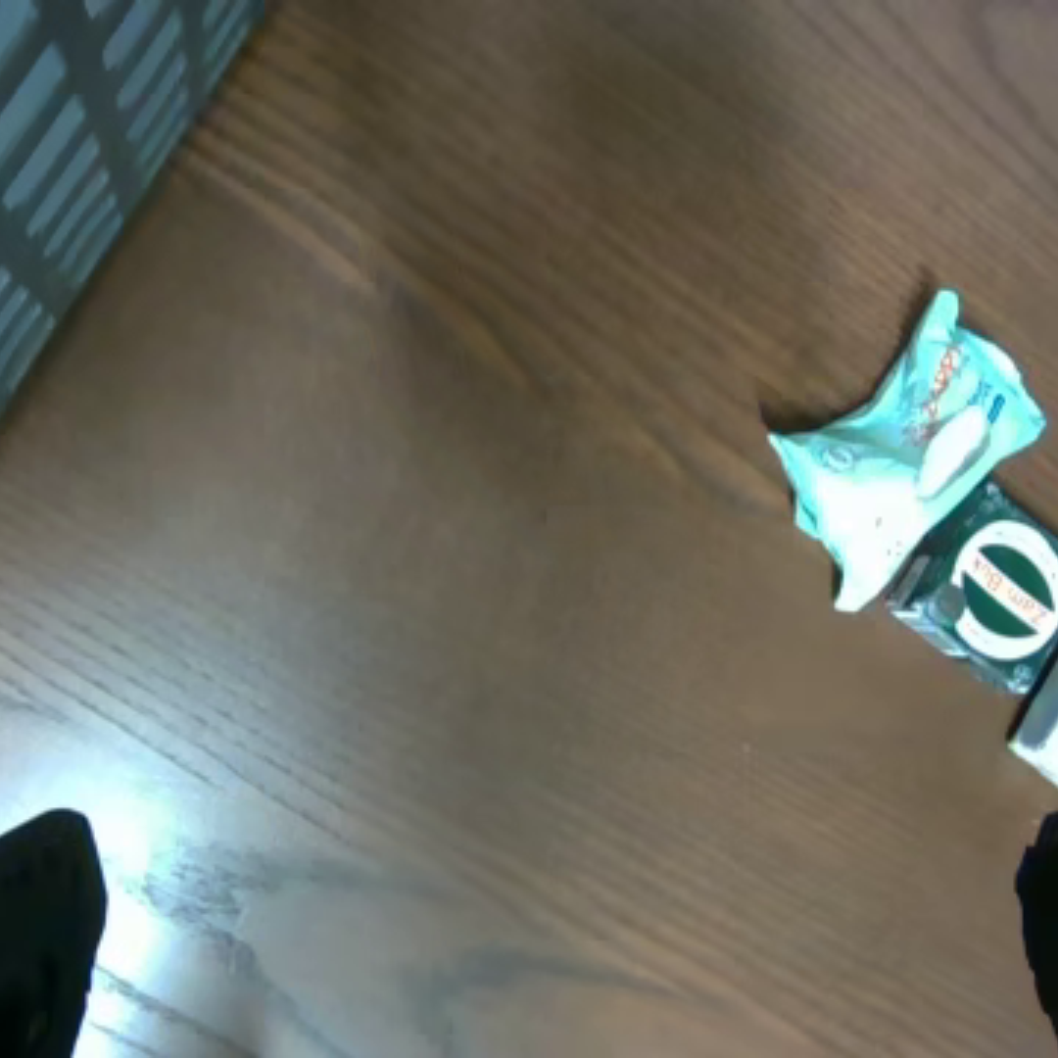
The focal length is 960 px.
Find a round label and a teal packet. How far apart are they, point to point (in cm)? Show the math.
Round label: pixel (1006, 571), depth ~ 38.2 cm
Teal packet: pixel (894, 459), depth ~ 36.4 cm
Offset in the image plane ~ 6.7 cm
Depth offset = 38.2 - 36.4 = 1.8 cm
Total distance = sqrt(offset in the image plane**2 + depth offset**2) = sqrt(6.7**2 + 1.8**2) = 6.9 cm
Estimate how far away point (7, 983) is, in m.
0.084
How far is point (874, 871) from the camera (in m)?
0.398
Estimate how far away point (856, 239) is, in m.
0.396
